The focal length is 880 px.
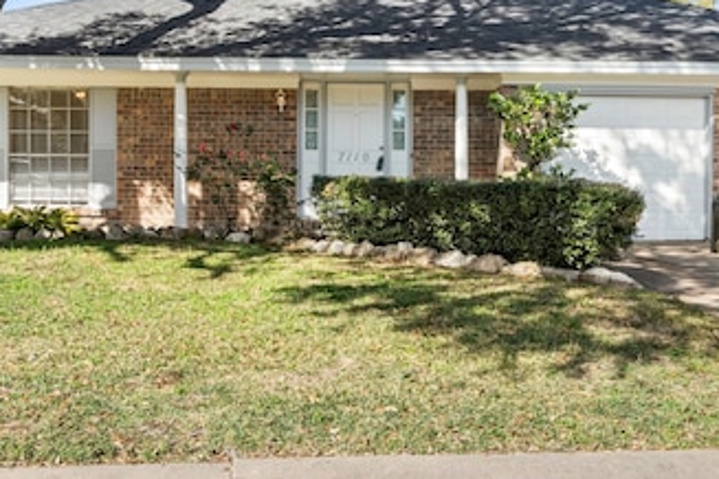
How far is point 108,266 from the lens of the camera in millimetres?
9589

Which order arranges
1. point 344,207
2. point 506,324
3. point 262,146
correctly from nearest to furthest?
point 506,324 → point 344,207 → point 262,146

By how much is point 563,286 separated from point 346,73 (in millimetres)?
5729

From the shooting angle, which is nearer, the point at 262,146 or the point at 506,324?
the point at 506,324

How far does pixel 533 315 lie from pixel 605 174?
6589mm

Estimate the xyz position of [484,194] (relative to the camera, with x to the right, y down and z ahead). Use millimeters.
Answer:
(1401, -502, 9654)

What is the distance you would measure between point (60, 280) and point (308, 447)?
5054mm

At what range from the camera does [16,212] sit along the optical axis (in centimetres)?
1293

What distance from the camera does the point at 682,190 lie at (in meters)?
13.1

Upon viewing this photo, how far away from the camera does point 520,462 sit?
424 cm

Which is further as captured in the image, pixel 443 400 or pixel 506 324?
pixel 506 324

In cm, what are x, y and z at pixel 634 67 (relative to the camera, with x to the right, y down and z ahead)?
(392, -246, 1216)

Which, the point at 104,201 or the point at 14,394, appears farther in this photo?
the point at 104,201

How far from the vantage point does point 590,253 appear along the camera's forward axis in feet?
29.8

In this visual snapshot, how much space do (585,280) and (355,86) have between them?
6104 mm

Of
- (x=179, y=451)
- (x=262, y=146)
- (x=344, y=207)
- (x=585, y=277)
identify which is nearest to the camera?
(x=179, y=451)

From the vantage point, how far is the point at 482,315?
7181 mm

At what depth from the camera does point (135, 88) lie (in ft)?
46.8

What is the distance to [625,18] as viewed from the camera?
14.2 metres

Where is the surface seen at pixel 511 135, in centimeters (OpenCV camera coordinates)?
(214, -147, 1217)

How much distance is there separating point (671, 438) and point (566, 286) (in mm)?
3879

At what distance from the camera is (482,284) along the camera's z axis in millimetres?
8448

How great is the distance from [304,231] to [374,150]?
1789 millimetres
